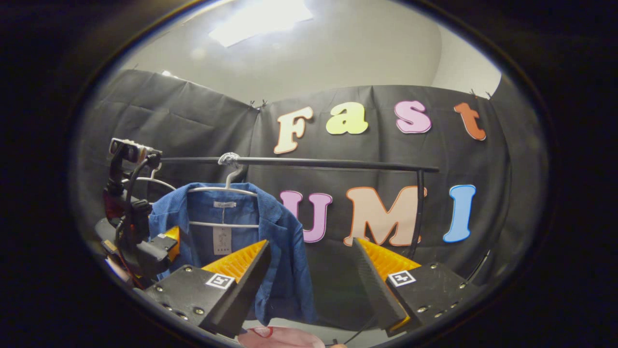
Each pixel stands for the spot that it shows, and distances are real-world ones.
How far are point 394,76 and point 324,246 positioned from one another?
4.371ft

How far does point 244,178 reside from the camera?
963mm

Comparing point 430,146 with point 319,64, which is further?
point 319,64

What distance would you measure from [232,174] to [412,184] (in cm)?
65.2

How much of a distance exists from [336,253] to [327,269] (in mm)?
114

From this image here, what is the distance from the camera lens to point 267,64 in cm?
122.6

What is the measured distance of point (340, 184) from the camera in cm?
69.3

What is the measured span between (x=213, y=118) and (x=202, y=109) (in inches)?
4.58

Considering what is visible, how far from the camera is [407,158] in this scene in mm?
588

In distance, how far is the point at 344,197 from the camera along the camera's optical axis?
66.9cm

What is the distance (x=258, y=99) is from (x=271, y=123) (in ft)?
1.739

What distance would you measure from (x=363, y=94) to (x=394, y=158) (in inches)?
19.93

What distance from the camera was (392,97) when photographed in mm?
681

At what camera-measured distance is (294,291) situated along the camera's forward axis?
0.405 m

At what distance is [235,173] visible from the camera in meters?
0.330

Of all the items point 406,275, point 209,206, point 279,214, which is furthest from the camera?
point 279,214

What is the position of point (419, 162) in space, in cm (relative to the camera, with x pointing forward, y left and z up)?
(55.8, -48.6, 7.8)

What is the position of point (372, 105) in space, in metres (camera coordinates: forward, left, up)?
(0.726, -0.348, 0.461)

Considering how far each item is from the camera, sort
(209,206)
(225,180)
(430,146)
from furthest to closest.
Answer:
1. (225,180)
2. (430,146)
3. (209,206)

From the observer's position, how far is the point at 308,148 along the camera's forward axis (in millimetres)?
830

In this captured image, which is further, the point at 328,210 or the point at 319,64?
the point at 319,64

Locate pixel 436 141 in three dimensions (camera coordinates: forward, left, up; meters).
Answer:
(0.527, -0.598, 0.197)

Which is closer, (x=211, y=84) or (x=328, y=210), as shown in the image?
(x=328, y=210)
